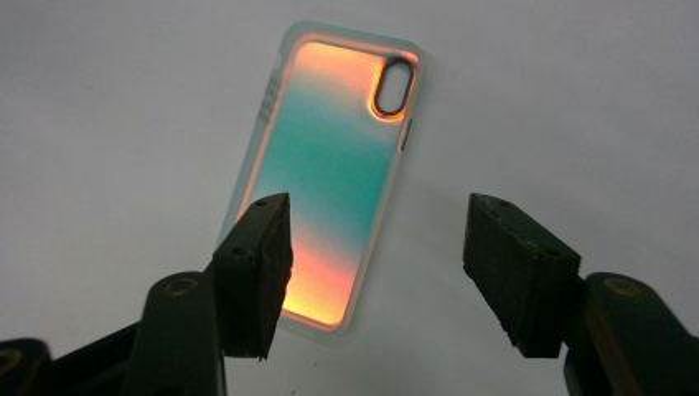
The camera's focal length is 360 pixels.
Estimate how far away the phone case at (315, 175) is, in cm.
18.7
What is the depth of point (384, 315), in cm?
17.3
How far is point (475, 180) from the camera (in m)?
0.171
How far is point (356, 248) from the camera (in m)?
0.177
